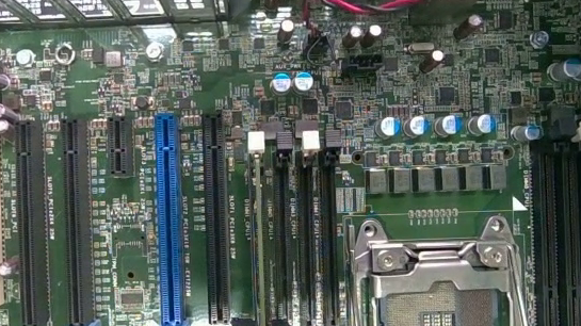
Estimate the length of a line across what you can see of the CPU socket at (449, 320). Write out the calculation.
Real size ≈ 7.6 cm
Opposite edges: (351, 325), (527, 317)
Size in pixels = sqrt((527 - 351)^2 + (325 - 317)^2) = 176 px
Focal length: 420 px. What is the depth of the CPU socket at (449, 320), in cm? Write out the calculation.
Distance from the camera = focal length * real size / size in pixels = 420 * 7.6 / 176 = 18.1 cm
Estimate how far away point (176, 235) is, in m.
0.180
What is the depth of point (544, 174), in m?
0.182
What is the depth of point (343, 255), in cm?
18.5
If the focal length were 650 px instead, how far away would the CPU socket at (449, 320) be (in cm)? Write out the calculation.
Distance from the camera = focal length * real size / size in pixels = 650 * 7.6 / 176 = 28.1 cm
